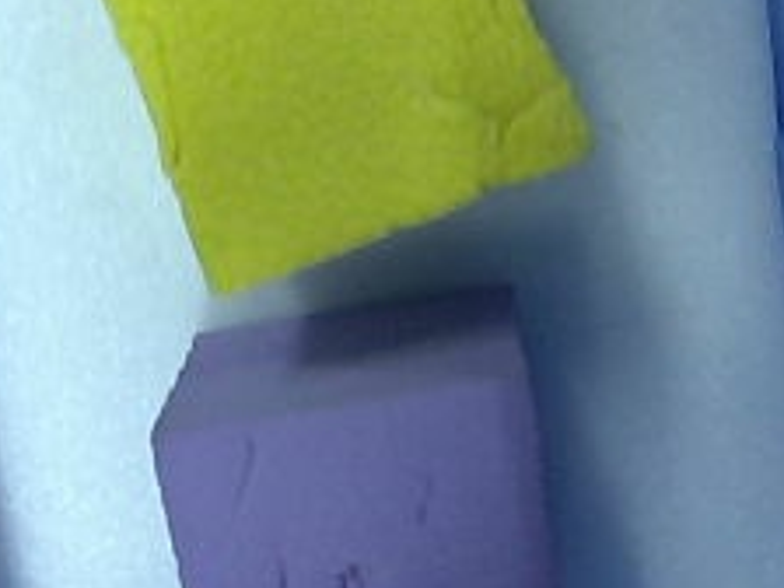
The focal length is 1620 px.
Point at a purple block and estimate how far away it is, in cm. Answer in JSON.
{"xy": [348, 460], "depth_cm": 24.0}
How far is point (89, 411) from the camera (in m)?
0.299
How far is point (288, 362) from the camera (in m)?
0.268
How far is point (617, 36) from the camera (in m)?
0.286
